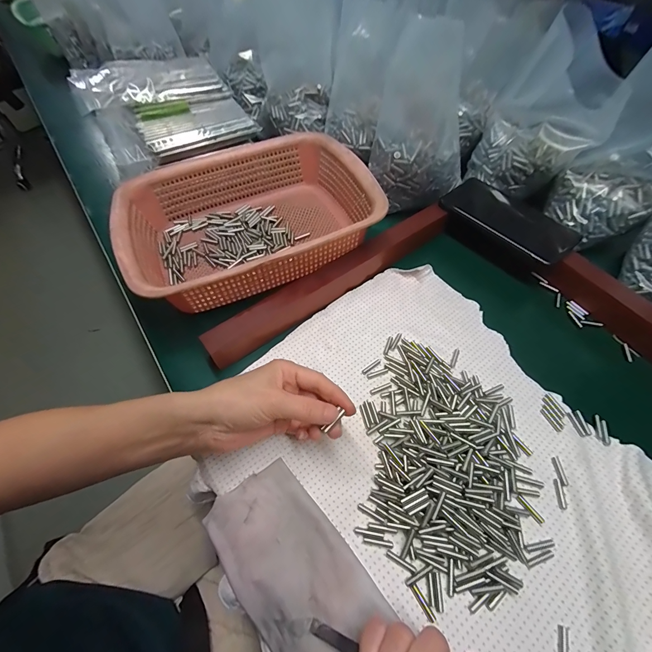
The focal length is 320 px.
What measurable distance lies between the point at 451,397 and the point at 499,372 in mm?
68

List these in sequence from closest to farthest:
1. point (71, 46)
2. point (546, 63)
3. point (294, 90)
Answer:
point (546, 63), point (294, 90), point (71, 46)

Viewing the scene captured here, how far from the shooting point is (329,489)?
0.899 ft

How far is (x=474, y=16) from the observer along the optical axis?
403mm

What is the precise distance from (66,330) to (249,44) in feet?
4.525

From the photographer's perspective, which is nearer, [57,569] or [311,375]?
[311,375]

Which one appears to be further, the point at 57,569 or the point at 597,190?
the point at 597,190

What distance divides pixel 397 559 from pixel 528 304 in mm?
375

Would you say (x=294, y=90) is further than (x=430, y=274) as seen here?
Yes

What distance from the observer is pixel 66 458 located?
24.6 cm

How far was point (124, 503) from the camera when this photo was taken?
0.387m

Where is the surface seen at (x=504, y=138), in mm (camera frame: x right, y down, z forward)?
(241, -254, 433)

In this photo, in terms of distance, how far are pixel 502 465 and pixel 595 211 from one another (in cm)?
32.9

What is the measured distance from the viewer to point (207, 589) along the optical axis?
14.79 inches

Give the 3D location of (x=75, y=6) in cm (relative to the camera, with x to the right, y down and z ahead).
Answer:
(-52.4, -66.7, 67.1)

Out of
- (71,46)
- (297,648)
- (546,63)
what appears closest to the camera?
(297,648)

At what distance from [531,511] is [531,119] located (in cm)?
43.7

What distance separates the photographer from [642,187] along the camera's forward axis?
14.84 inches

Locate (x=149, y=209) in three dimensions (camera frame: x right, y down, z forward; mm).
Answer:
(-234, -156, 427)

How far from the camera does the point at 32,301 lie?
1.345 meters

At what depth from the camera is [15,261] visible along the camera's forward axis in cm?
140.0

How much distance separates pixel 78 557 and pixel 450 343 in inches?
18.58

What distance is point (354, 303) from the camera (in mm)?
388
